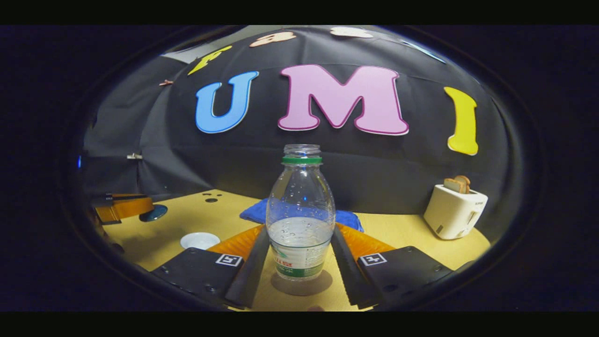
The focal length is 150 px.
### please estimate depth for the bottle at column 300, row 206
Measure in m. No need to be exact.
I'd say 0.11 meters.

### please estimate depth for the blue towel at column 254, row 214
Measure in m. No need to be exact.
I'd say 0.50 meters.

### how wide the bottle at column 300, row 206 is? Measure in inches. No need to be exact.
2 inches or so.

